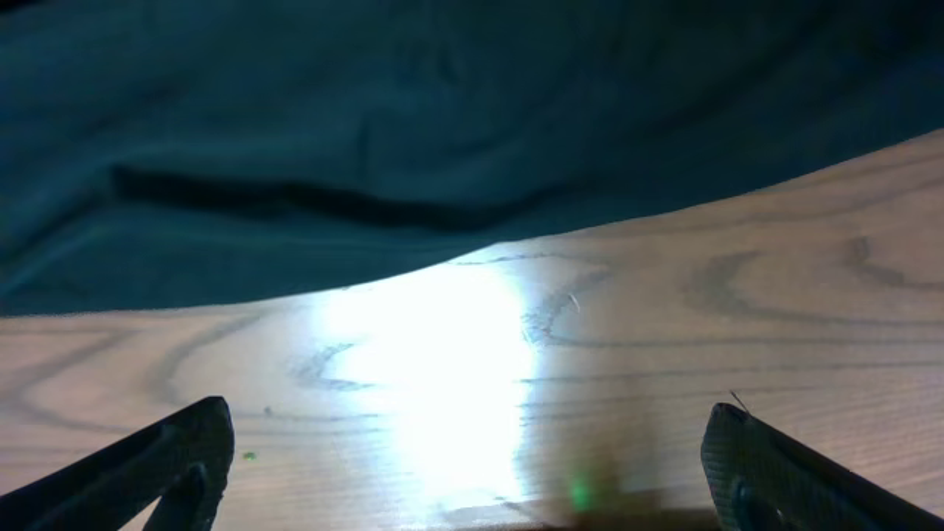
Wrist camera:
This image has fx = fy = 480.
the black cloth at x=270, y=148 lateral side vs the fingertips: Left.
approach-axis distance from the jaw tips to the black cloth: 16.2 cm.
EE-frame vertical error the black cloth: Up: 2.6 cm.
